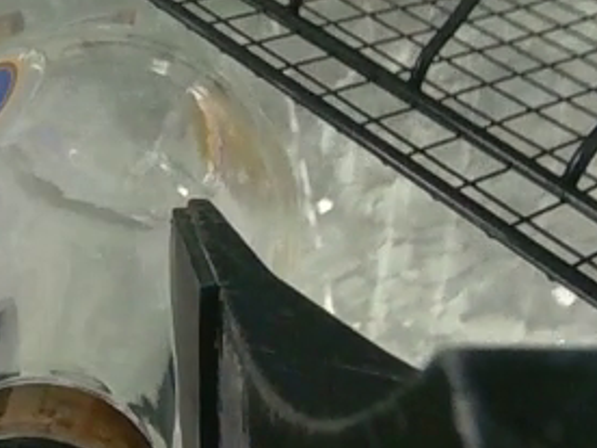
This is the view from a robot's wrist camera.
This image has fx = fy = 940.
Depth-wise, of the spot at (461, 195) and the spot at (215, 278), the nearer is the spot at (215, 278).
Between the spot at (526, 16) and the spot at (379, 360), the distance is 0.27 metres.
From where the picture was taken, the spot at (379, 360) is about 0.09 metres away.
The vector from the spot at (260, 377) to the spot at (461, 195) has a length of 0.12 metres.
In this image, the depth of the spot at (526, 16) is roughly 0.33 metres.
